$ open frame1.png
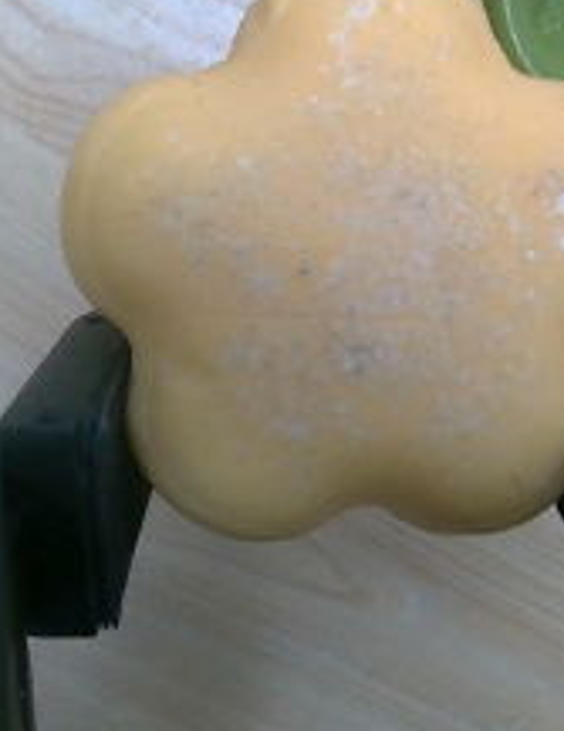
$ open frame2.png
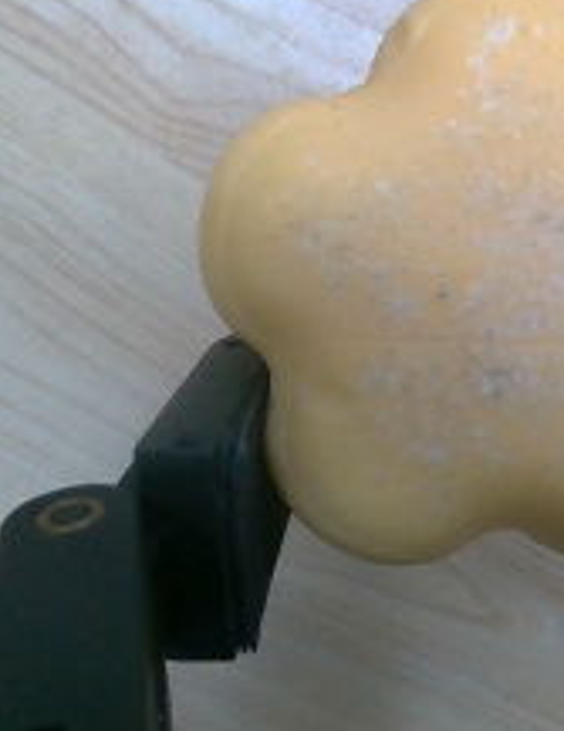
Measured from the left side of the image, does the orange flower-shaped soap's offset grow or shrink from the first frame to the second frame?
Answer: grow
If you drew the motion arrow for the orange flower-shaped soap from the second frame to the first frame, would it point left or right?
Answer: left
